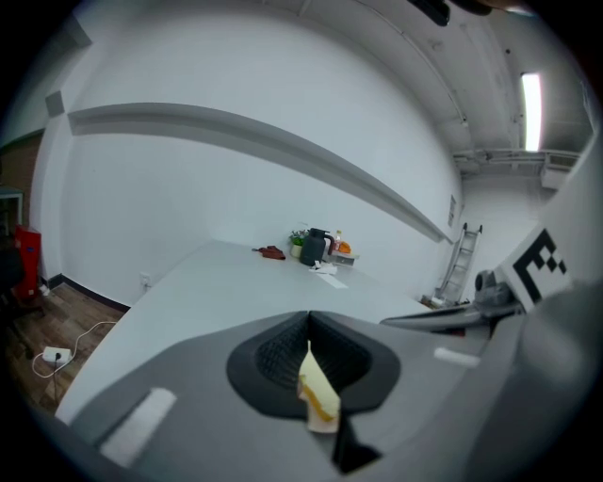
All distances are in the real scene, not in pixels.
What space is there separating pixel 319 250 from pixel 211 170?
782 mm

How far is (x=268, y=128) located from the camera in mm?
681

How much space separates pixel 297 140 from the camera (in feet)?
2.509

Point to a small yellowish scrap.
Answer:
(317, 400)

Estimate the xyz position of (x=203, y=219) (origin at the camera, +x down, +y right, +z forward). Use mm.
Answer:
(-124, -587, 727)

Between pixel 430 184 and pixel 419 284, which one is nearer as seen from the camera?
pixel 430 184

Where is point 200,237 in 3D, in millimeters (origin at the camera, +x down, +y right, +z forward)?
(-19, -612, 736)

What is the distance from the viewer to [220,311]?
251mm

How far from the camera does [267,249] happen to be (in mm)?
784

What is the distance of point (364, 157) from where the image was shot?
36.18 inches

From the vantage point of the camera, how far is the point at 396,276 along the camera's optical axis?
1.569m

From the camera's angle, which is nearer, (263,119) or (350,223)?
(263,119)

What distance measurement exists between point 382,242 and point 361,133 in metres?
1.025

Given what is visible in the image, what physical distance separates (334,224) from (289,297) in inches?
31.31

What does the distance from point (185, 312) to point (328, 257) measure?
0.737m

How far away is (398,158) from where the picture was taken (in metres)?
1.071

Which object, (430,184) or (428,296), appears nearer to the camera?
(430,184)

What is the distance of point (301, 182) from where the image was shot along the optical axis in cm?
92.2
